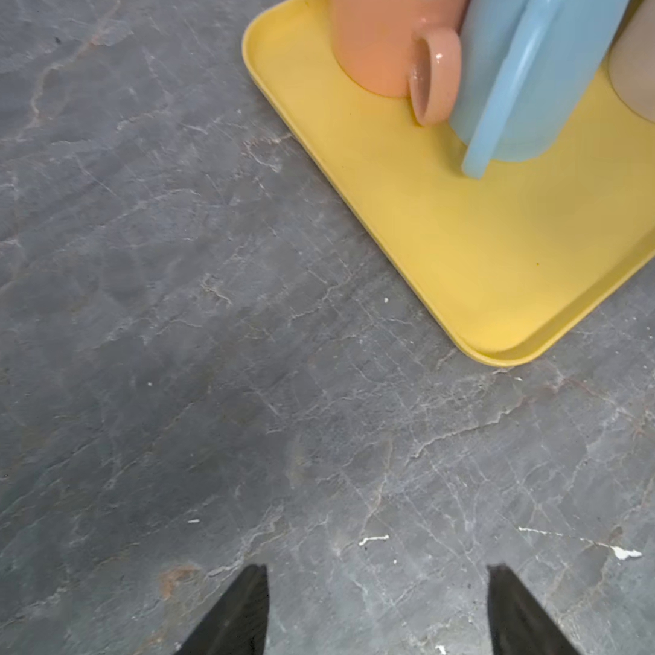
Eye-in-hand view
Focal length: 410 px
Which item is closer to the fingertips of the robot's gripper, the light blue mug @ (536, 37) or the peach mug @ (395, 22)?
light blue mug

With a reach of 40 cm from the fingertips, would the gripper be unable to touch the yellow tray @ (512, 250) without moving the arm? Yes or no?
No.

